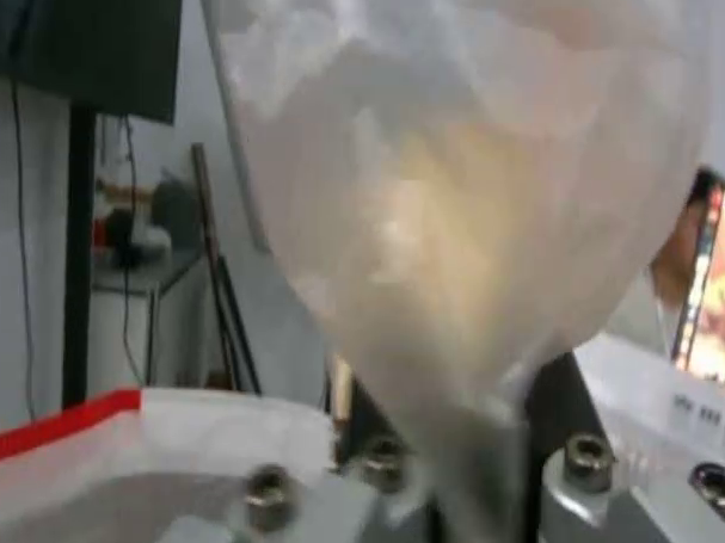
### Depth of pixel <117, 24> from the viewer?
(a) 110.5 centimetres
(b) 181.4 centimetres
(a)

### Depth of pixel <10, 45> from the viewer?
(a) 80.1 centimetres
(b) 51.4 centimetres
(a)

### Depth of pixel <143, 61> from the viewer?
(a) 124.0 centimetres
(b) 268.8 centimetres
(a)

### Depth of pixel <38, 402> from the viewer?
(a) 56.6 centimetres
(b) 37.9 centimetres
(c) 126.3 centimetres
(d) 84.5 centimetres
(c)

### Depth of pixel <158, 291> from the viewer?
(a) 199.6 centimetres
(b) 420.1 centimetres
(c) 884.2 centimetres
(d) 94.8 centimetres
(a)

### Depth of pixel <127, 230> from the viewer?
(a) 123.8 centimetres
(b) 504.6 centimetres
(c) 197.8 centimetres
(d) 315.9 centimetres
(c)

